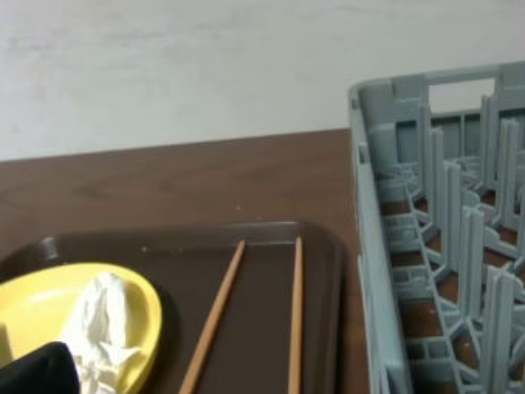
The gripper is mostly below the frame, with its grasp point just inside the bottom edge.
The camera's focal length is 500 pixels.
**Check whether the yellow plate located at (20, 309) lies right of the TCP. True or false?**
false

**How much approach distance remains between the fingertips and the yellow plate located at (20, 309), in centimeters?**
23.4 centimeters

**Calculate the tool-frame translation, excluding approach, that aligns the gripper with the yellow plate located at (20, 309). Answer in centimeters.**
left by 22.3 centimeters, down by 15.9 centimeters

